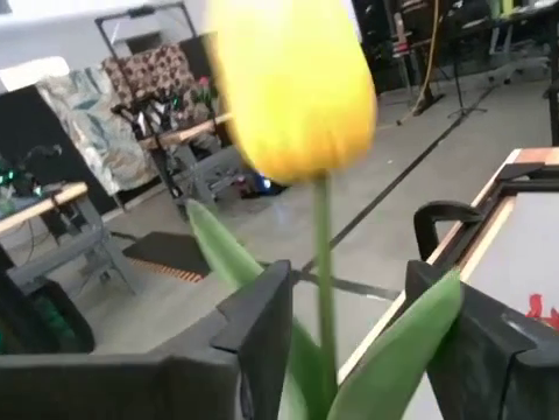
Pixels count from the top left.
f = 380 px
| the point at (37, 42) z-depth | 430 cm. |
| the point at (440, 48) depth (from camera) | 404 cm. |
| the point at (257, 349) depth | 7 cm. |
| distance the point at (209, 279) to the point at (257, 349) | 270 cm. |
